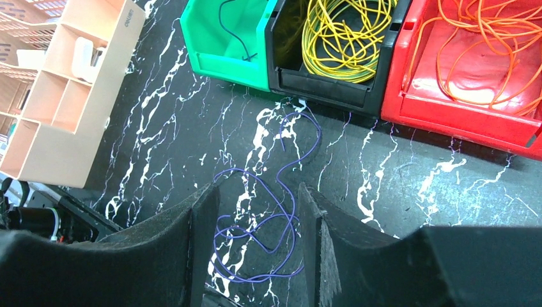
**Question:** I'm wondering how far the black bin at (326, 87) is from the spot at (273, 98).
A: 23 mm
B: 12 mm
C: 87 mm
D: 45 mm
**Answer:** C

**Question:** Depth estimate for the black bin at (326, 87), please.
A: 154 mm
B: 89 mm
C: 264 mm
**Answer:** C

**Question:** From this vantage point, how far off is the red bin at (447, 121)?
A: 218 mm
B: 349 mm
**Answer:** A

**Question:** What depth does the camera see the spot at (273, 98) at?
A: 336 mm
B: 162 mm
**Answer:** A

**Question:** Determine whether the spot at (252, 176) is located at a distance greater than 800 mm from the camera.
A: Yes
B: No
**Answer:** B

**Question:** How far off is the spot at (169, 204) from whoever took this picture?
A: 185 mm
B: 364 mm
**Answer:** B

